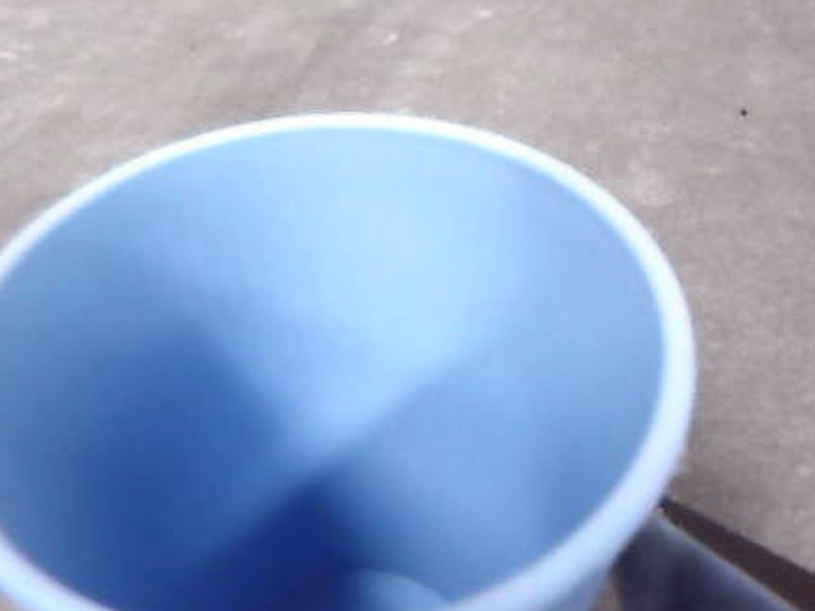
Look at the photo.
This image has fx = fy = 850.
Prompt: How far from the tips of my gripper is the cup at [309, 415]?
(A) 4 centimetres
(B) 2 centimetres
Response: B

